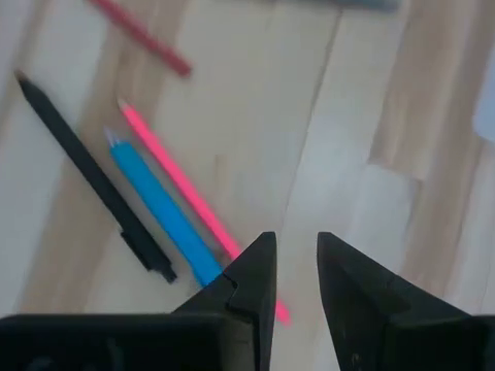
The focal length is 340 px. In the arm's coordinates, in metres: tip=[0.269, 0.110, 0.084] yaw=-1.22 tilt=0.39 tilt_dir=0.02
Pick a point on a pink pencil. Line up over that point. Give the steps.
Pink pencil: at (192, 196)
Where the gripper would land: (260, 219)
Offset right in the picture ≈ -0.040 m
Offset up in the picture ≈ 0.015 m
Picture right, in the arm's axes = (cos(yaw), sin(yaw)) = (cos(-1.22), sin(-1.22)) = (0.344, -0.939)
Picture up, in the arm's axes = (-sin(yaw), cos(yaw)) = (0.939, 0.344)
Move = offset right · picture right + offset up · picture up = -0.040 · (0.344, -0.939) + 0.015 · (0.939, 0.344) = (0.000, 0.043) m
Target = tip + move = (0.269, 0.110) + (0.000, 0.043) = (0.269, 0.153) m
Length of the move = √(0.000² + 0.043²) = 0.043 m
Lined up already (within 0.02 m)? 0.043 ≥ 0.02, so no
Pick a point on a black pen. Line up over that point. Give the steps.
Black pen: at (89, 176)
Where the gripper would land: (260, 219)
Offset right in the picture ≈ -0.099 m
Offset up in the picture ≈ 0.026 m
Picture right, in the arm's axes = (cos(yaw), sin(yaw)) = (cos(-1.22), sin(-1.22)) = (0.344, -0.939)
Picture up, in the arm's axes = (-sin(yaw), cos(yaw)) = (0.939, 0.344)
Move = offset right · picture right + offset up · picture up = -0.099 · (0.344, -0.939) + 0.026 · (0.939, 0.344) = (-0.010, 0.102) m
Target = tip + move = (0.269, 0.110) + (-0.010, 0.102) = (0.259, 0.212) m
Length of the move = √((-0.010)² + 0.102²) = 0.102 m
Lined up already (within 0.02 m)? 0.102 ≥ 0.02, so no
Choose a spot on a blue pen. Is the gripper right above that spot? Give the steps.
Blue pen: at (163, 214)
Where the gripper would land: (260, 219)
Offset right in the picture ≈ -0.057 m
Offset up in the picture ≈ 0.004 m
Picture right, in the arm's axes = (cos(yaw), sin(yaw)) = (cos(-1.22), sin(-1.22)) = (0.344, -0.939)
Picture up, in the arm's axes = (-sin(yaw), cos(yaw)) = (0.939, 0.344)
Move = offset right · picture right + offset up · picture up = -0.057 · (0.344, -0.939) + 0.004 · (0.939, 0.344) = (-0.016, 0.055) m
Target = tip + move = (0.269, 0.110) + (-0.016, 0.055) = (0.253, 0.165) m
Length of the move = √((-0.016)² + 0.055²) = 0.057 m
Lined up (within 0.02 m)? 0.057 ≥ 0.02, so no
